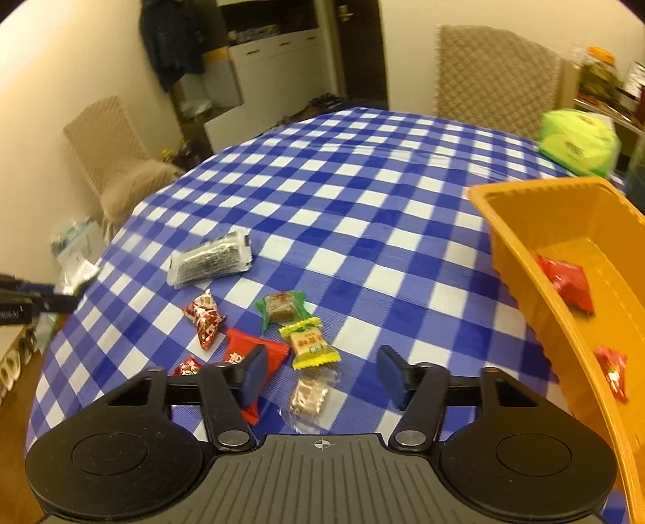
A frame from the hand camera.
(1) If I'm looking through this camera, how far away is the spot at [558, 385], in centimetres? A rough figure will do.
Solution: 16 cm
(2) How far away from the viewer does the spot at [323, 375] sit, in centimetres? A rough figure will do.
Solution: 19 cm
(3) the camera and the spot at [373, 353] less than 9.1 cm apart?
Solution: no
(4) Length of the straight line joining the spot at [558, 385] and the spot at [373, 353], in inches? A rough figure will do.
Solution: 6 in
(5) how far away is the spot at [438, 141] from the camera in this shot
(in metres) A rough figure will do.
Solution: 0.42 m
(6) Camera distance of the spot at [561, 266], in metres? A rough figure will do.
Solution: 0.19 m
